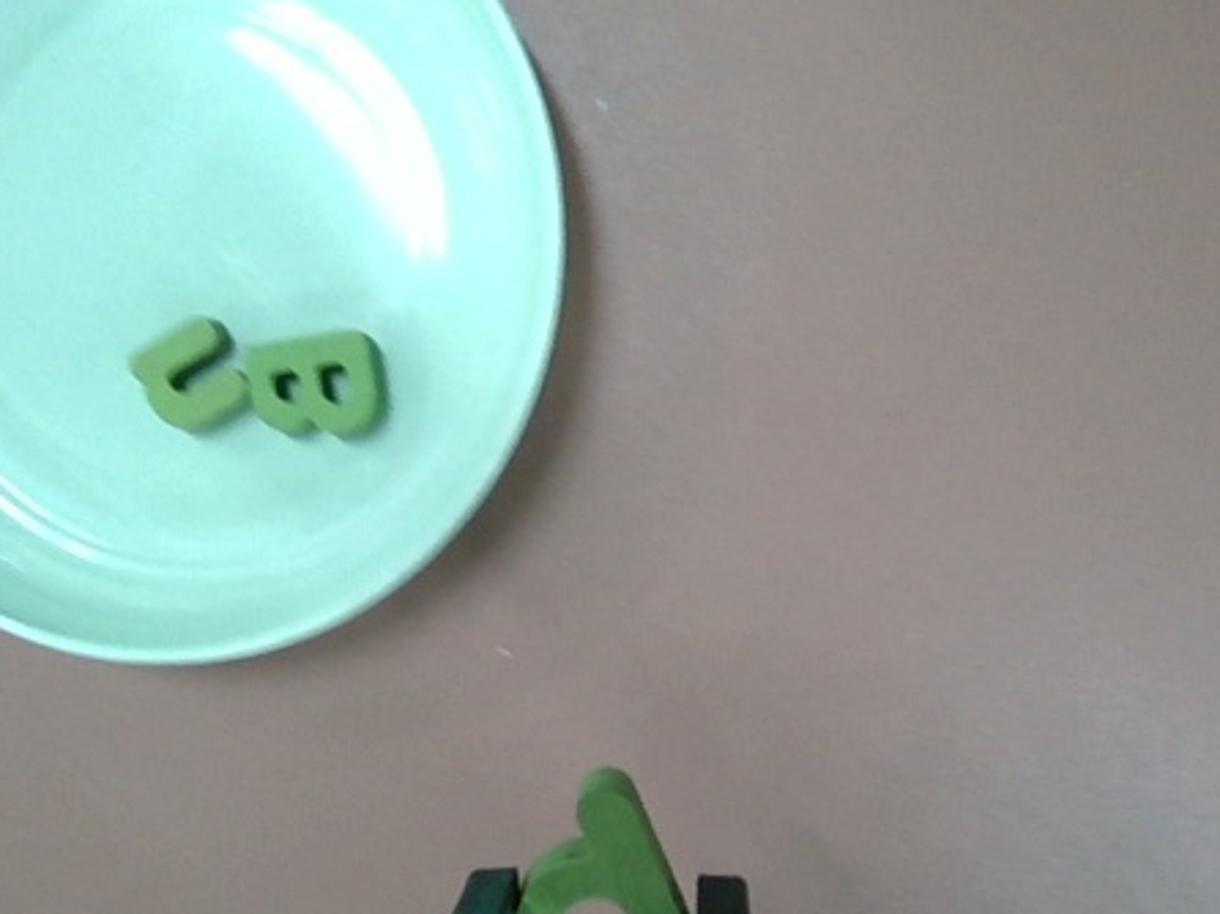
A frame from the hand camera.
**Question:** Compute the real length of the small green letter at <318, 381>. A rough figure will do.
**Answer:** Probably 33 mm.

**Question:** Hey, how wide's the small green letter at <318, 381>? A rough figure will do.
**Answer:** My estimate is 23 mm.

